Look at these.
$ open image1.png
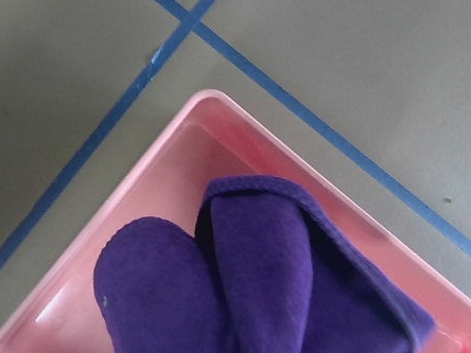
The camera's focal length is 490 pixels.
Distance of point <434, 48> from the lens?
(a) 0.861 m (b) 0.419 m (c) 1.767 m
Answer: (b)
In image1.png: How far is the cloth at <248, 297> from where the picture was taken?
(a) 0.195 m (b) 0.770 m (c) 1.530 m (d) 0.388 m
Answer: (a)
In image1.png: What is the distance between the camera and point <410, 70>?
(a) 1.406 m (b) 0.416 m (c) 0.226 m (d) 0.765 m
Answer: (b)
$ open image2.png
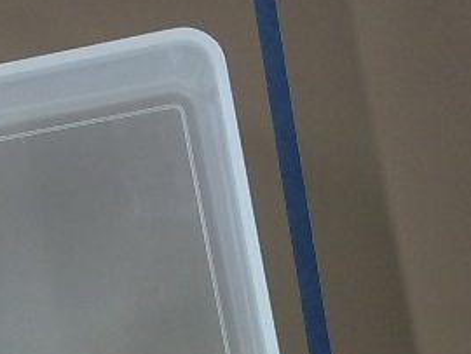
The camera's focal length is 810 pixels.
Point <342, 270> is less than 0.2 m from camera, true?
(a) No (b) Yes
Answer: (a)
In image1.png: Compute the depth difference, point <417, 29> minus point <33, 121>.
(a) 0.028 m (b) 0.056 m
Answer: (b)
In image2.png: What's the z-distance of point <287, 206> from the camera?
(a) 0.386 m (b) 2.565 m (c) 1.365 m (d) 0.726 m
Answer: (a)
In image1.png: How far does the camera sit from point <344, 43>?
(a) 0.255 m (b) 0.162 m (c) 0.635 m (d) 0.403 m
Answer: (d)
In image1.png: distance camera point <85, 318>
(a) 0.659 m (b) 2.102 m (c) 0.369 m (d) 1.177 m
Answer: (c)
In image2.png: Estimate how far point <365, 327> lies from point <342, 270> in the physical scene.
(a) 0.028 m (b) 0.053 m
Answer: (a)
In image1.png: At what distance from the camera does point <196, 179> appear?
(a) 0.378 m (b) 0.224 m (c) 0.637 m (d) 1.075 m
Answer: (a)
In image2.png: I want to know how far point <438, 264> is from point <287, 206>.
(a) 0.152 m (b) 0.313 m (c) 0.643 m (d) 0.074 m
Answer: (d)
